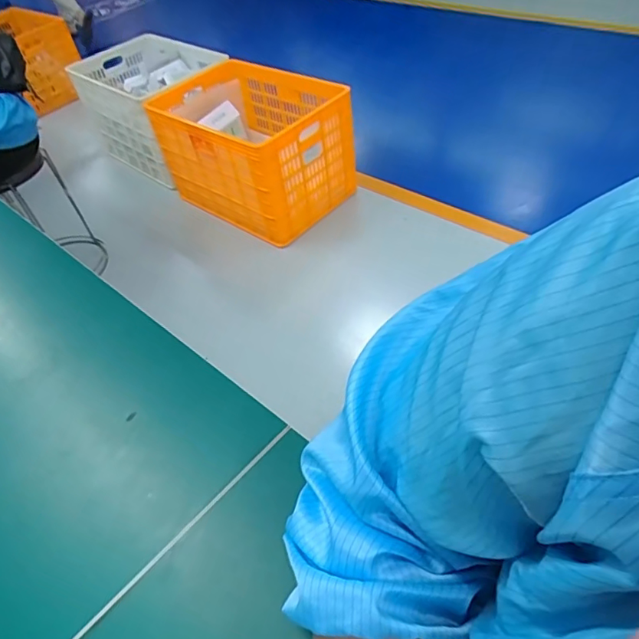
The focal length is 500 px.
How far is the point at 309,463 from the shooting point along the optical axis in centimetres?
35.7

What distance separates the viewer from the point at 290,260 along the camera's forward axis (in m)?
1.764

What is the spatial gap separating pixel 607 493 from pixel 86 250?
1859 mm

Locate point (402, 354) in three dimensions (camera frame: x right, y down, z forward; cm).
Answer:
(5.4, 2.3, 32.6)

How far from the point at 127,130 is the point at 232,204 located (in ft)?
2.220

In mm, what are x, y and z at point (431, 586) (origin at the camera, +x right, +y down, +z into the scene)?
(67, 160, 301)

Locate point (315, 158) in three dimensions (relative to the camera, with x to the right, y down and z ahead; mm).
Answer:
(-13, -505, 1583)

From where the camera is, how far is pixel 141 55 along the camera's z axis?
2.167m

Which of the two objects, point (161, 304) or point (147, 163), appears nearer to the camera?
point (161, 304)

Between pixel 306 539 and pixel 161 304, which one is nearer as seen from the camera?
pixel 306 539

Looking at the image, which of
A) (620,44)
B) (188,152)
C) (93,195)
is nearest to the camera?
(188,152)

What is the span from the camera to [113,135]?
6.903ft

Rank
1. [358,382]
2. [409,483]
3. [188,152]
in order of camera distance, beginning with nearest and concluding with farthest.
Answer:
[409,483] → [358,382] → [188,152]

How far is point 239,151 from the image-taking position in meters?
1.477

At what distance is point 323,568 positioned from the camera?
315 mm

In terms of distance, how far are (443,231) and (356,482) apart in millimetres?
1413

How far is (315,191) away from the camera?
1.669 meters

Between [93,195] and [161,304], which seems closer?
[161,304]

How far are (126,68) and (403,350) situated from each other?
2.354 meters

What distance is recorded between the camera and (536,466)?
186 mm

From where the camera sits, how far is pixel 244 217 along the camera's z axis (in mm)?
1684

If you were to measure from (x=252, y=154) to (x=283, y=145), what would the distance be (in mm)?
103

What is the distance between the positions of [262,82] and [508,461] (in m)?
1.844
